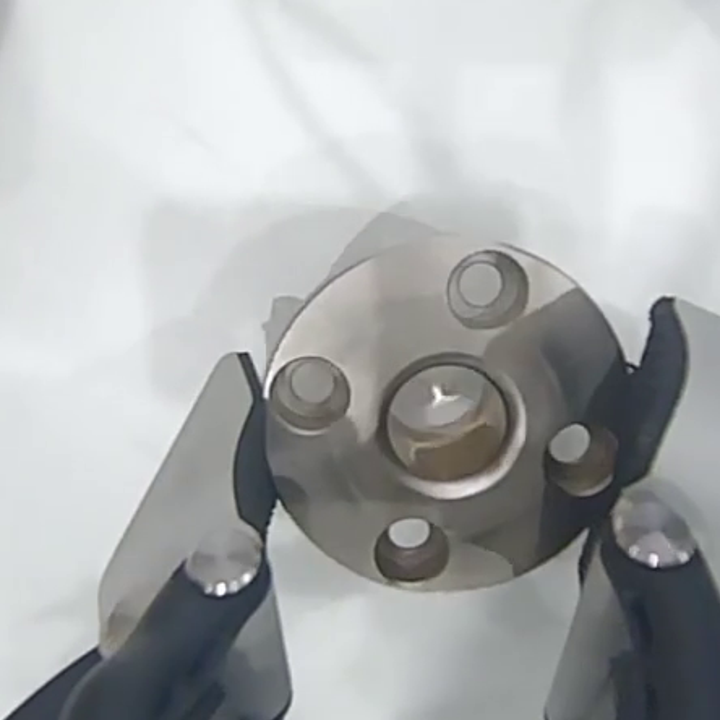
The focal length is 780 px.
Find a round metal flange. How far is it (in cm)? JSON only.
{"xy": [424, 386], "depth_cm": 10.6}
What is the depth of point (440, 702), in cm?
16.1
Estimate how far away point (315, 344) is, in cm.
10.7
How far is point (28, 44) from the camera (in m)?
0.126
